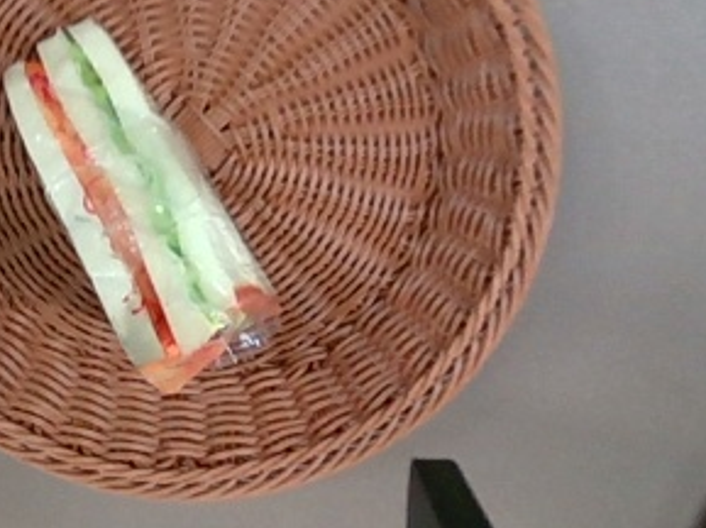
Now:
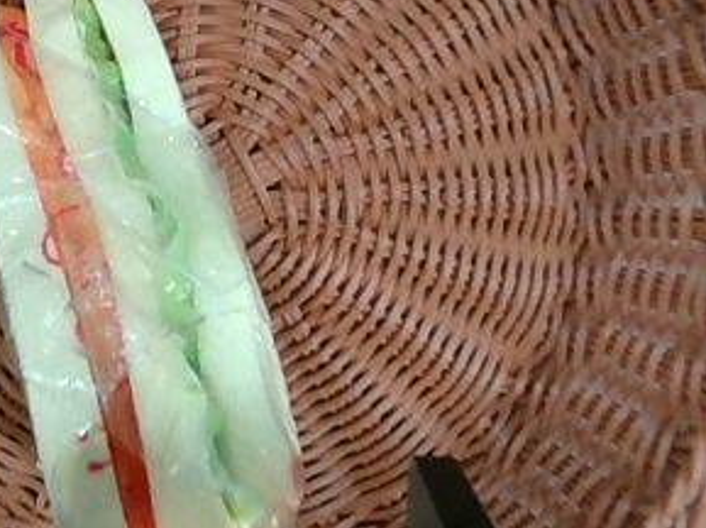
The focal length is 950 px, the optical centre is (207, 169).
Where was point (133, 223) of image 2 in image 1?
[129, 180]
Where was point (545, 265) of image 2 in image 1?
[416, 133]
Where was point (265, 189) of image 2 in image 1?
[219, 131]
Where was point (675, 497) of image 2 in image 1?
[505, 261]
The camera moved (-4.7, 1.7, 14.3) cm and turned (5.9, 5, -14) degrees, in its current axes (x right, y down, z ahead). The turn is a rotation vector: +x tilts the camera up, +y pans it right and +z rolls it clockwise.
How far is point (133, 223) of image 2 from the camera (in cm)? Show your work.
In image 1: (129, 180)
Lens distortion: small
With the camera's turn undone = (129, 180) rotated by (-5.9, -5, 14) degrees = (32, 248)
Shift in x = 32 - 133 = -101 px
Pixels from centre = 32 - 207 = -175 px
Depth = (focal length × move right - pixels from centre × move ahead) / shift = (950 × (-4.7) - (-175) × 14.3) / (-101) = (-4465 - (-2502.5)) / (-101) = -1962.5 / (-101) = 19.4 cm
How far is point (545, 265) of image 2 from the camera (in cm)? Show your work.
In image 1: (416, 133)
Lens distortion: small
With the camera's turn undone = (416, 133) rotated by (-5.9, -5, 14) degrees = (323, 271)
Shift in x = 323 - 545 = -222 px
Pixels from centre = 323 - 207 = 116 px
Depth = (focal length × move right - pixels from centre × move ahead) / shift = (950 × (-4.7) - 116 × 14.3) / (-222) = (-4465 - 1658.8) / (-222) = -6123.8 / (-222) = 27.6 cm
